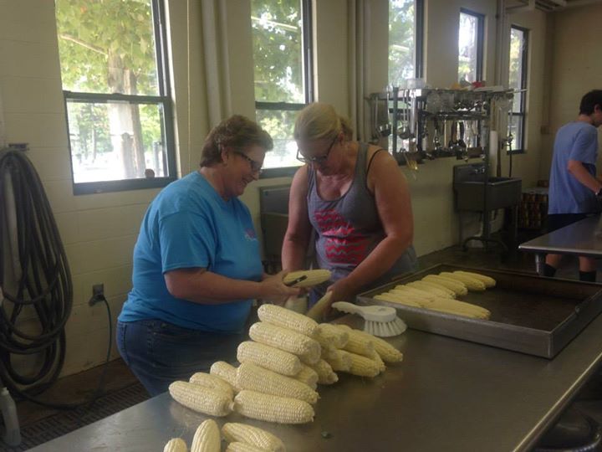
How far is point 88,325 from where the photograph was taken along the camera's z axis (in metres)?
3.30

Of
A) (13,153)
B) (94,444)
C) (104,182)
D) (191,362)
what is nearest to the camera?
(94,444)

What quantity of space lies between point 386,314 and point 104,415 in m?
2.06

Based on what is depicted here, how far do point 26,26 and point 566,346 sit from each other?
3.04 meters

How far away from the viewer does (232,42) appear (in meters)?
3.86

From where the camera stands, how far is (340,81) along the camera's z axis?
16.0 ft

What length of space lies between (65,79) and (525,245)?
2.93 meters

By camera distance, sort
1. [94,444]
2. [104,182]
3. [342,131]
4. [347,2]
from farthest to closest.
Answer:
1. [347,2]
2. [104,182]
3. [342,131]
4. [94,444]

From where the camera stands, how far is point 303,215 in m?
2.18

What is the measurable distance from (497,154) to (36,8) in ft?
19.0

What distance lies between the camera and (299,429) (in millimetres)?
1044

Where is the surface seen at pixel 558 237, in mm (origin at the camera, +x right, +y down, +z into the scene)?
(1586, 69, 3156)

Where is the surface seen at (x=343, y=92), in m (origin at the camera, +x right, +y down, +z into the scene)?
(0.40, -1.28, 4.92)

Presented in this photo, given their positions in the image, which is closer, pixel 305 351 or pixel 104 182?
pixel 305 351

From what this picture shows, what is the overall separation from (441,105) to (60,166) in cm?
367

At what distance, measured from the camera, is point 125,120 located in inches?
136

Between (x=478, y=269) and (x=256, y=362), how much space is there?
44.1 inches

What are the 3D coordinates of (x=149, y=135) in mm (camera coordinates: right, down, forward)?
(-1054, -630, 3566)

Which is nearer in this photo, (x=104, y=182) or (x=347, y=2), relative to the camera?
(x=104, y=182)

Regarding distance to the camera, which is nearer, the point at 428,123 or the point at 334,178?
the point at 334,178

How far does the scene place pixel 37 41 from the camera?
2902 mm

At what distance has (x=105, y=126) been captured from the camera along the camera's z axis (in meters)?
3.35

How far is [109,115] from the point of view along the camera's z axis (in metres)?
3.36
